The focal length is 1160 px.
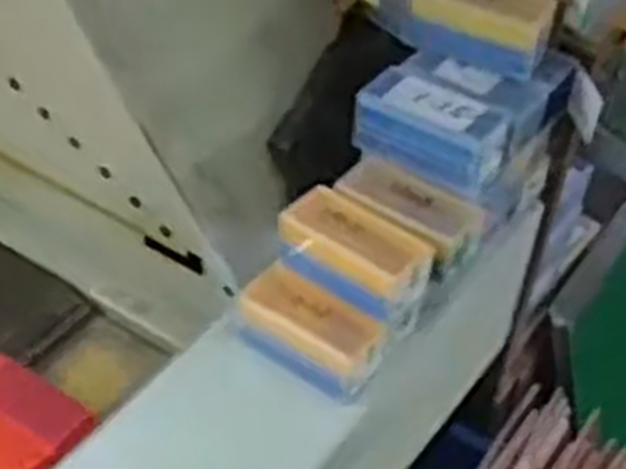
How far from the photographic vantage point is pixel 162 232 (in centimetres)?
109.2

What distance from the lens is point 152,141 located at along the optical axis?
1038 mm

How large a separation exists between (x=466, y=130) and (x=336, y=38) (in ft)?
0.671

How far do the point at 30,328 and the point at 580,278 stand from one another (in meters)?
0.700

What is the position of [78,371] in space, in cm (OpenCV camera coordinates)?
(-22.7, 13.3, 111.1)

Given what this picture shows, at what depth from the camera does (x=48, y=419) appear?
0.983 metres

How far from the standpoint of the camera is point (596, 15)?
3.520ft

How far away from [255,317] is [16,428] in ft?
0.737

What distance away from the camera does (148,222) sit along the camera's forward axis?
3.606ft

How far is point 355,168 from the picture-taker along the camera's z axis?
1044 millimetres

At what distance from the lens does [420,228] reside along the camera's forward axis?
975 mm

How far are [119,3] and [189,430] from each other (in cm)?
38.5

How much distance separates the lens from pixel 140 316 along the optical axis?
3.692 ft

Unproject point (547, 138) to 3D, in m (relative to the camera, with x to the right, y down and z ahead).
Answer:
(0.225, -0.091, 1.121)

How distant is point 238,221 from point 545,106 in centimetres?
29.8

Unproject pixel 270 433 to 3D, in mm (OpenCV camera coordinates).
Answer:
(-35, 162, 931)

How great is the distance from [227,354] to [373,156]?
0.219m

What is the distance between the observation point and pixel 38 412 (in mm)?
983
